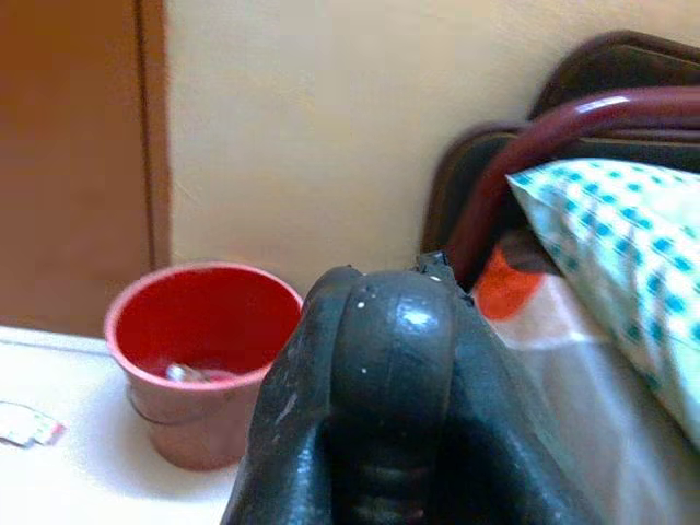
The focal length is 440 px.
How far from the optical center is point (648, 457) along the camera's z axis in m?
0.34

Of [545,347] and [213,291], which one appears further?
[213,291]

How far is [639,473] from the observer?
342 mm

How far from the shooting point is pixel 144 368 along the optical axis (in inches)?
30.52

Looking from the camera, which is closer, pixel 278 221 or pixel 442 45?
pixel 442 45

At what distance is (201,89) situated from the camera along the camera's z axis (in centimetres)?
64.3

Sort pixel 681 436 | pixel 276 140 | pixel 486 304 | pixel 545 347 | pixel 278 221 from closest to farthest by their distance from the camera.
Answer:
1. pixel 681 436
2. pixel 545 347
3. pixel 486 304
4. pixel 276 140
5. pixel 278 221

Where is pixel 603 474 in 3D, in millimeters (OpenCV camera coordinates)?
(205, 181, 365)

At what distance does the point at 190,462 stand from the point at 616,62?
90.1cm

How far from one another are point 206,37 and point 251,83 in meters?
0.08

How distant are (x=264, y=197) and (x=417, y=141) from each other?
265 mm

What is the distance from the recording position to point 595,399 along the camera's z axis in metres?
0.40

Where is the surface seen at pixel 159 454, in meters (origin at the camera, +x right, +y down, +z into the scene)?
(-0.350, 0.362, 0.799)

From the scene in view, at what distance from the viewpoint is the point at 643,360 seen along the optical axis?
37.0cm

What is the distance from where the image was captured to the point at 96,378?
88.6 cm

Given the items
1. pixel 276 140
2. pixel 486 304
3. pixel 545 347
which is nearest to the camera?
pixel 545 347

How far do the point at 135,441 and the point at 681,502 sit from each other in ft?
2.68

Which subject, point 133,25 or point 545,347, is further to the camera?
point 133,25

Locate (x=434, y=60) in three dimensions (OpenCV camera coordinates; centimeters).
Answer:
(11.3, -26.7, 61.8)

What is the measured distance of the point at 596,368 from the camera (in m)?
0.41

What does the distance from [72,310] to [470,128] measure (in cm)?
82.8

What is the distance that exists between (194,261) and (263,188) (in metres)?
0.21

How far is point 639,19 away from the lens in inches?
23.40
